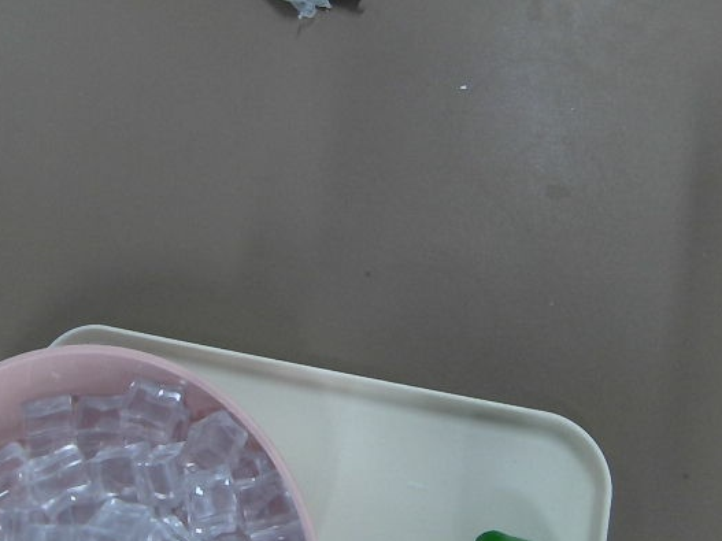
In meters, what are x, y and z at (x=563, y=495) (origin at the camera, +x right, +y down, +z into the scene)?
(0.101, 0.112, 0.316)

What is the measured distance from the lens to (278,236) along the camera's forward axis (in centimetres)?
36.3

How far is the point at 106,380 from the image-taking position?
0.289m

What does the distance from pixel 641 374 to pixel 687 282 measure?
0.179ft

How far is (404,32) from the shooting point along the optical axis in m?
0.383

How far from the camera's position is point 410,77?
376mm

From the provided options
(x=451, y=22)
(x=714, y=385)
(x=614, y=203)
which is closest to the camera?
(x=714, y=385)

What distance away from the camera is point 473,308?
1.126 feet

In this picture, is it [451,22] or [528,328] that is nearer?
[528,328]

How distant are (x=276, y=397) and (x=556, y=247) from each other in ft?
0.566

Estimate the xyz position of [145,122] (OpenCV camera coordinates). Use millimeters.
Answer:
(-132, -91, 387)

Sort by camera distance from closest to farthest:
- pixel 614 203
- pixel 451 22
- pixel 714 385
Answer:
pixel 714 385
pixel 614 203
pixel 451 22

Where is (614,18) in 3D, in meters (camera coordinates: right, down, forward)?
(0.146, -0.145, 0.372)

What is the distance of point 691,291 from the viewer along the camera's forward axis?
0.334m

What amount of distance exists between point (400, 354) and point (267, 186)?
124 mm

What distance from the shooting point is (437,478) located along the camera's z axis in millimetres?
324

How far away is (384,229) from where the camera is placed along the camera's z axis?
358 millimetres

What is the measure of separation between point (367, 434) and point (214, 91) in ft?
0.735

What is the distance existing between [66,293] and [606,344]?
30.3cm

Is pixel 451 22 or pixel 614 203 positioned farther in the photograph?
pixel 451 22

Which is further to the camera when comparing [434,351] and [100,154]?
[100,154]

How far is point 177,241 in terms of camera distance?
368 mm

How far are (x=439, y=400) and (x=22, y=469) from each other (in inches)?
8.06
